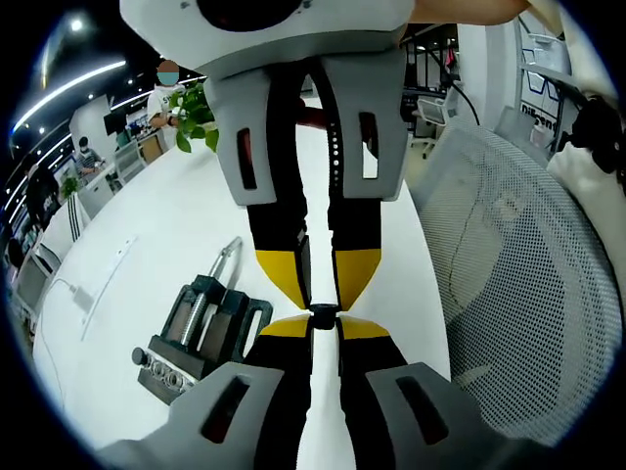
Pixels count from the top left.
The z-distance from the camera to the spot at (206, 187) is 45 centimeters.
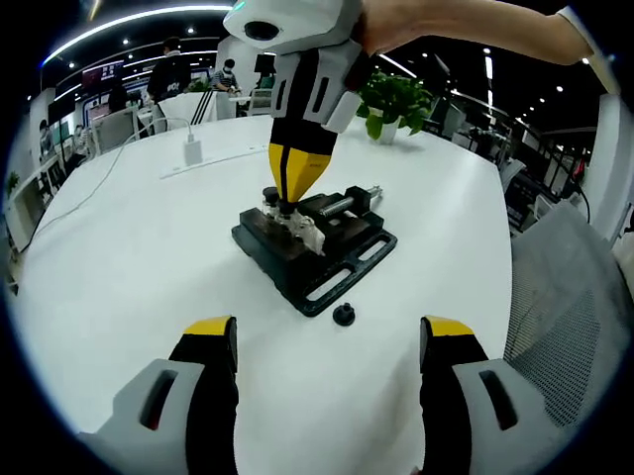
The z-distance from the camera to the spot at (269, 380) is 11 centimeters.
